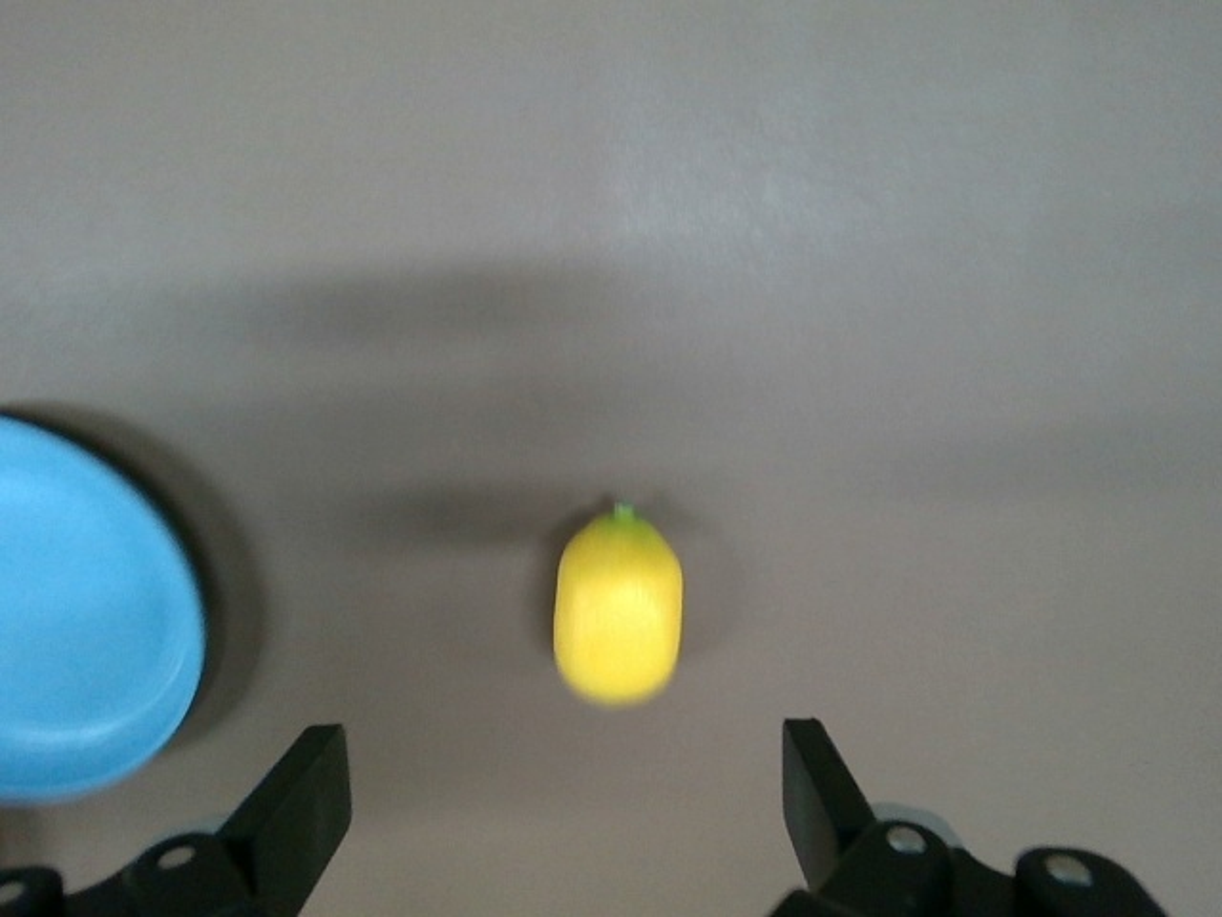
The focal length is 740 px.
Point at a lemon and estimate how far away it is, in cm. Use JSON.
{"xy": [617, 606], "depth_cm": 31.5}
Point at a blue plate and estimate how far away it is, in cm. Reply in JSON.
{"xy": [77, 631], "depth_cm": 37.0}
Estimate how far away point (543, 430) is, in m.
0.35
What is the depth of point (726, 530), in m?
0.37
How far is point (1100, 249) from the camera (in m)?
0.33
